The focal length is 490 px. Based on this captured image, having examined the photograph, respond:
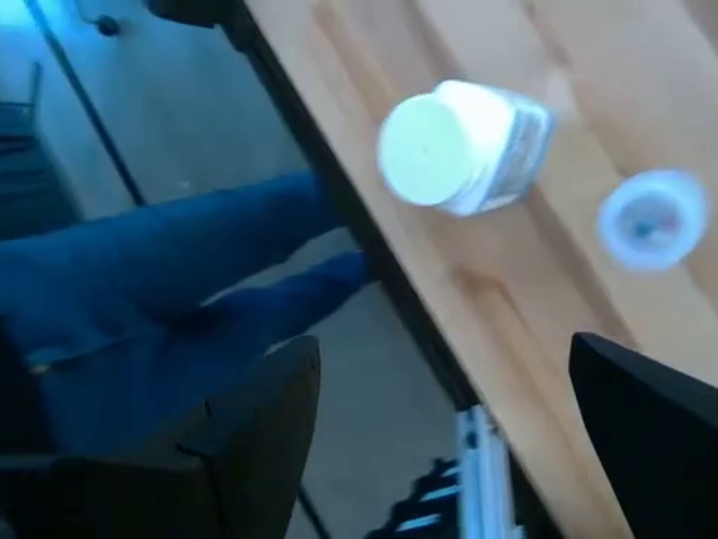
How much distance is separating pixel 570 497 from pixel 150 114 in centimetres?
183.3

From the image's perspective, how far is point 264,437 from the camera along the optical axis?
0.247 ft

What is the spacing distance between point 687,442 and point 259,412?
62 mm

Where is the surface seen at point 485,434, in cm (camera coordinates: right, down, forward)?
(7.5, 9.8, 28.1)

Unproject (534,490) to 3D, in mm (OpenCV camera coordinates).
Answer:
(105, 132, 279)

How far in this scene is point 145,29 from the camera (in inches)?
65.66

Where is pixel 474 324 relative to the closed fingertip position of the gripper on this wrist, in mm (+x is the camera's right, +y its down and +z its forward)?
(46, 13, 168)

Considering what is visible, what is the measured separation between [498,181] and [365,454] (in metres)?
1.408

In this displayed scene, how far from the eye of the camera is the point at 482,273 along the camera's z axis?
265 mm

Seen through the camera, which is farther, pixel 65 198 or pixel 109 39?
pixel 65 198

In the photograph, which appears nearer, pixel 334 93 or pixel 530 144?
pixel 530 144

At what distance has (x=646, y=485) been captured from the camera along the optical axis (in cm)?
7.5

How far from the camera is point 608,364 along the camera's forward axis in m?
0.084

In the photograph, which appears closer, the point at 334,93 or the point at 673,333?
the point at 673,333

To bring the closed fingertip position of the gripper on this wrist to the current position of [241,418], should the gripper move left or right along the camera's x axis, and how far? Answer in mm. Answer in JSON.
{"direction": "left", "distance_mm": 37}

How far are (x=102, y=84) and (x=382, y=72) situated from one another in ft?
6.443

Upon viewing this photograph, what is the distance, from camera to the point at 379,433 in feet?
4.628

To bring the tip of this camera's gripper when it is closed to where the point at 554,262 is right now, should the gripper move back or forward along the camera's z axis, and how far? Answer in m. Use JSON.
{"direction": "forward", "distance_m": 0.131}

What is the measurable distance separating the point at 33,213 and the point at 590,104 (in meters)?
2.276

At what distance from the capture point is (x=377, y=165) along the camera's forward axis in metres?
0.289

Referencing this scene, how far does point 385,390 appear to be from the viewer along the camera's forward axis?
1349 mm

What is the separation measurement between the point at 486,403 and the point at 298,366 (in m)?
0.221

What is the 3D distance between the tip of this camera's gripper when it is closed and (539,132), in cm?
14.1

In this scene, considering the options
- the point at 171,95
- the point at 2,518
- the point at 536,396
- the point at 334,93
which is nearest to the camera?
the point at 2,518

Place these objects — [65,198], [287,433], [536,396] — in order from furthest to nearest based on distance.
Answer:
[65,198], [536,396], [287,433]

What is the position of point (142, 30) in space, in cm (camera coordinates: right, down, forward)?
(-71.1, -79.1, 167.5)

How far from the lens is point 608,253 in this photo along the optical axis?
0.222 m
